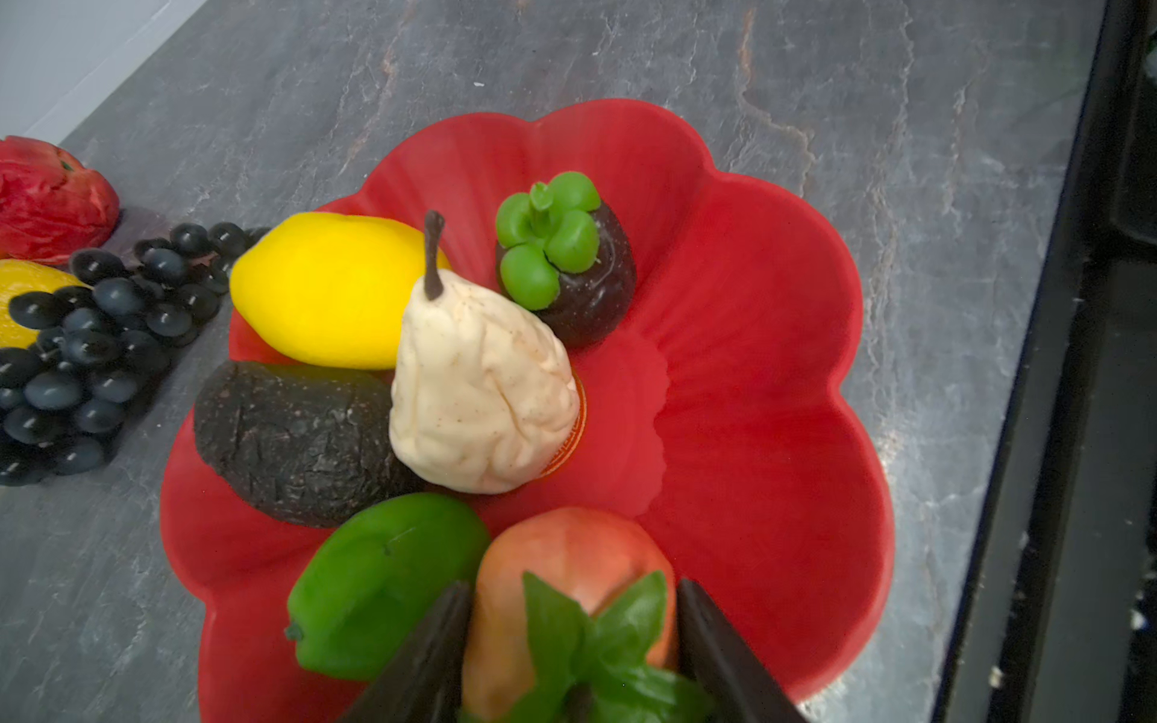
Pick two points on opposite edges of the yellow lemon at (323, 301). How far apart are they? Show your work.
Real size ≈ 5.5 cm
Opposite edges: (318, 365), (332, 214)
Apparent size = sqrt((332 - 318)^2 + (365 - 214)^2) = 152 px
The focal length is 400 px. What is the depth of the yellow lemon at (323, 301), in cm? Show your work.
Distance = focal length * real size / apparent size = 400 * 5.5 / 152 = 14.5 cm
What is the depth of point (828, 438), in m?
0.118
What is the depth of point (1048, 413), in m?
0.150
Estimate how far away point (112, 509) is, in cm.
21.8
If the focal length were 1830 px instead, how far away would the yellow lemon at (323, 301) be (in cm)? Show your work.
Distance = focal length * real size / apparent size = 1830 * 5.5 / 152 = 66.2 cm
